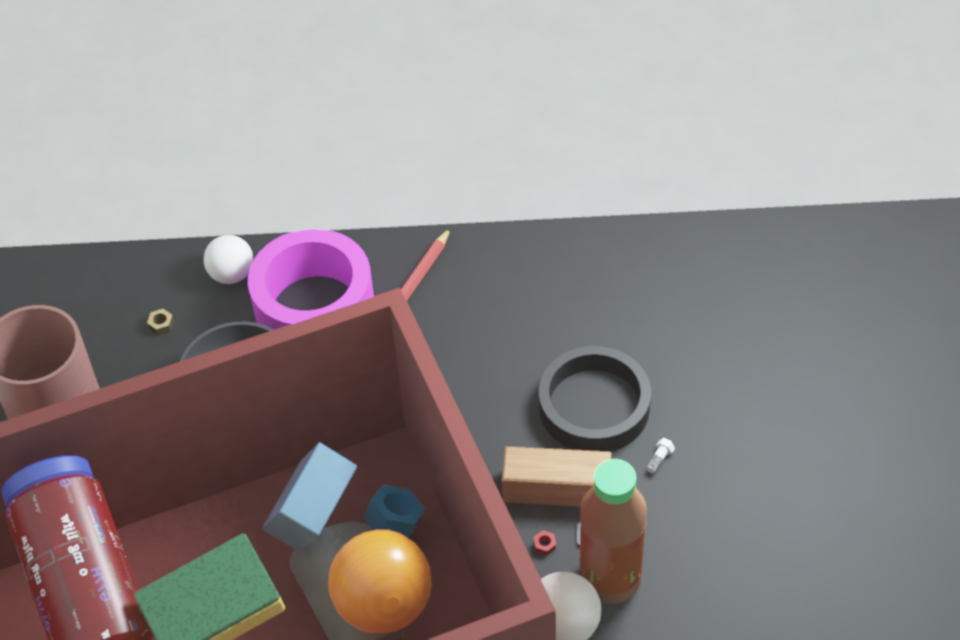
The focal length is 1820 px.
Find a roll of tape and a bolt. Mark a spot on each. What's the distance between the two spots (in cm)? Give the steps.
Roll of tape: at (305, 262), depth ≈ 160.5 cm
Bolt: at (660, 454), depth ≈ 148.4 cm
Difference across the image ≈ 34.1 cm
Depth difference = 160.5 − 148.4 = 12.1 cm
Total distance = √(difference across the image² + depth difference²) = √(34.1² + 12.1²) = 36.2 cm
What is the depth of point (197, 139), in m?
2.77
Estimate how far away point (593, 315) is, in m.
1.58
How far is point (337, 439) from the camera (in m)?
1.49
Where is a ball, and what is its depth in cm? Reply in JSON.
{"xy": [573, 605], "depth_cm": 135.5}
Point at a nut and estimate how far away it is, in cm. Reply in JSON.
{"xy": [543, 537], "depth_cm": 144.7}
